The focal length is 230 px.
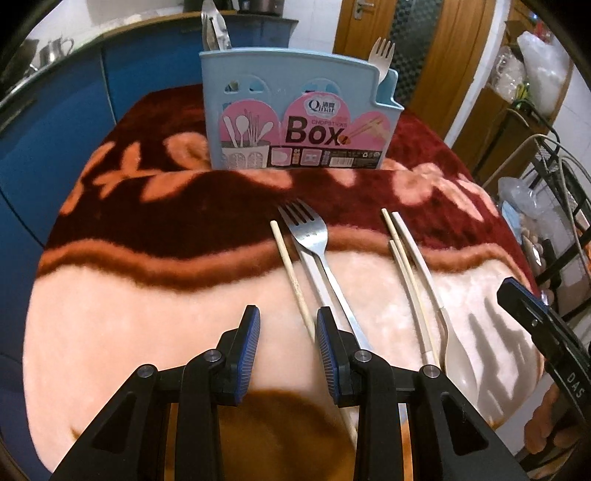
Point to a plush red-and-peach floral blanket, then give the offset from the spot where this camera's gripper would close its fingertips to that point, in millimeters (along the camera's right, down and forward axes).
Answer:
[148,303], offset (-91, -2, -7)

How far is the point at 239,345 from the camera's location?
8.5 cm

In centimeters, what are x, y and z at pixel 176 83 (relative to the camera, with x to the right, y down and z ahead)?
(-38.9, -57.5, 54.4)

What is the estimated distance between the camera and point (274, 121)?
0.166 metres

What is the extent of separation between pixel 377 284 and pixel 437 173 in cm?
24.0

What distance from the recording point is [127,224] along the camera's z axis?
0.497 feet

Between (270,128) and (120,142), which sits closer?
(270,128)

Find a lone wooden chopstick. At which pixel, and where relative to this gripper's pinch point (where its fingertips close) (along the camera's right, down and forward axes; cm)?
(290, 274), offset (0.0, -2.1, 1.3)

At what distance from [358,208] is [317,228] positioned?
0.180 ft

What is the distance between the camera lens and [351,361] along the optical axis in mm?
76

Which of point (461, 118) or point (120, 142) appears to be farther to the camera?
point (461, 118)

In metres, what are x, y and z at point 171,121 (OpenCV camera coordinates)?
(-0.164, -0.182, 0.246)

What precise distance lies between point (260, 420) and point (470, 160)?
1308 mm

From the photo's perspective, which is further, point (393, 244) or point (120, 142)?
point (120, 142)

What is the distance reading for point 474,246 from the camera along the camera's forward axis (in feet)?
0.590

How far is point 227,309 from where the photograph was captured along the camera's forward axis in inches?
5.08

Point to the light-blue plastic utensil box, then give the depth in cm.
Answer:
(299, 111), 16.1 cm

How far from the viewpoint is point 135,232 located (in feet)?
0.488

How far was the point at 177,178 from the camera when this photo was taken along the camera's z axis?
0.179m

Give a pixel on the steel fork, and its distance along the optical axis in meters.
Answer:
(308, 231), 0.148 meters

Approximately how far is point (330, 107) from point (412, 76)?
4.614ft
